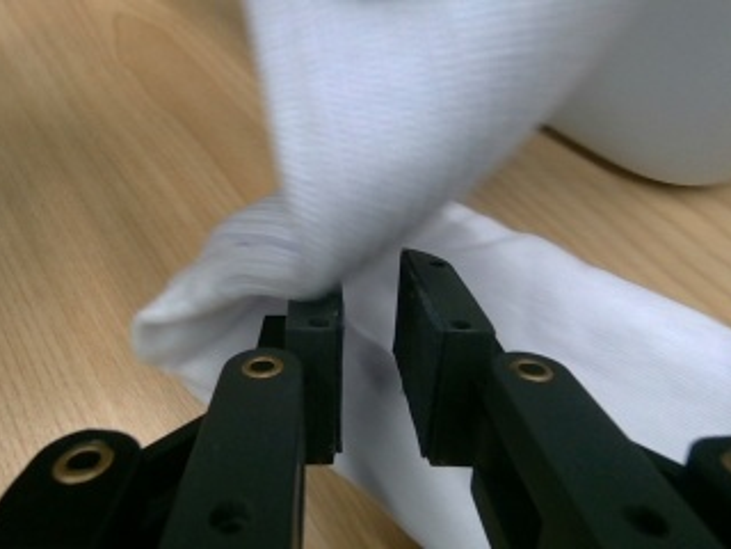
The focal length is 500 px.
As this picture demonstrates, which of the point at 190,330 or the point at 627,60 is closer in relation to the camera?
the point at 190,330

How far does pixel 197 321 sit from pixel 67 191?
3.25 inches

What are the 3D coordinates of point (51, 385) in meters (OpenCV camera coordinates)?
(-0.080, 0.028, 0.120)

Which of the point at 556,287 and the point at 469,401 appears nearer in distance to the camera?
the point at 469,401

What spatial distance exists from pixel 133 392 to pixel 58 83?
13.2 centimetres

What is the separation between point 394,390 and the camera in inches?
3.94

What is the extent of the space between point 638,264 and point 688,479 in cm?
9.8

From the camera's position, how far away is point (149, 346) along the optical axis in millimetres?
112

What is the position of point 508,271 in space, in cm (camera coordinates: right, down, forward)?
(3.5, -0.1, 12.6)

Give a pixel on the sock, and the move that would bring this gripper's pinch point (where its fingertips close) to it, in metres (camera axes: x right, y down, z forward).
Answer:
(576, 332), offset (0.051, 0.008, 0.013)

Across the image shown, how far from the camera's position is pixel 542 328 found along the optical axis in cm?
12.0

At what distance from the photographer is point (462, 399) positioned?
75mm

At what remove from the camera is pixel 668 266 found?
0.472ft

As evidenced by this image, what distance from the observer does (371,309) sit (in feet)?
0.375

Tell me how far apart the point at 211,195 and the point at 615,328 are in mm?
120

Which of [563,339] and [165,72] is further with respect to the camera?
[165,72]

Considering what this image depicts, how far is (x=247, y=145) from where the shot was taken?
0.165m

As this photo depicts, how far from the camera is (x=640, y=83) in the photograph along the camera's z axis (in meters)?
0.135
